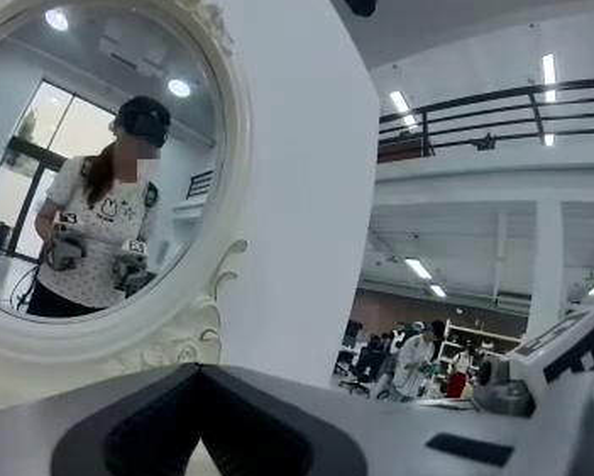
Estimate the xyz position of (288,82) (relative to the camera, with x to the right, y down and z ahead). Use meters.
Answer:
(-0.001, -0.376, 0.583)

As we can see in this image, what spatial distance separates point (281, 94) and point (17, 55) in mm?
522

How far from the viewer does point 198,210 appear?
411 millimetres

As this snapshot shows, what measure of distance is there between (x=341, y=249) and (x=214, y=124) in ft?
1.769

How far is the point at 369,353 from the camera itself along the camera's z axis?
189.47 inches

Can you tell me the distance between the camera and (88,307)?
27.4cm

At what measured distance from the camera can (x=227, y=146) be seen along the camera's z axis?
44.0 centimetres

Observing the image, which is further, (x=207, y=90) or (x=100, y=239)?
(x=207, y=90)

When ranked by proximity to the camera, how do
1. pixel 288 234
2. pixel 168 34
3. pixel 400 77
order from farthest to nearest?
pixel 400 77 > pixel 288 234 > pixel 168 34

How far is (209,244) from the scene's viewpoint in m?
0.394

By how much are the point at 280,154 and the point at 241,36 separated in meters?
0.270

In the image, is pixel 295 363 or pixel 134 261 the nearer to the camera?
pixel 134 261

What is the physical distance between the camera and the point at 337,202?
787 mm

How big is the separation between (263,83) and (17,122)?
468 mm

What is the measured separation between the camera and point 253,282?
502 millimetres

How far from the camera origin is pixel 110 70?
0.941ft

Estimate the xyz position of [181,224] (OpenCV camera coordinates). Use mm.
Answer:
(-185, -23, 388)

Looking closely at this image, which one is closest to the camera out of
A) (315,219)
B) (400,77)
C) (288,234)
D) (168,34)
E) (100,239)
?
(100,239)

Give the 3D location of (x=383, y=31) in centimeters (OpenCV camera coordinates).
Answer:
(165.4, -330.4, 374.8)

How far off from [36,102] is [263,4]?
580 mm

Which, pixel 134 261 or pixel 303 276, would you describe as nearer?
pixel 134 261

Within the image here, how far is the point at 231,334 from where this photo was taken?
46.3 cm

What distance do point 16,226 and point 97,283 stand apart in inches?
5.70
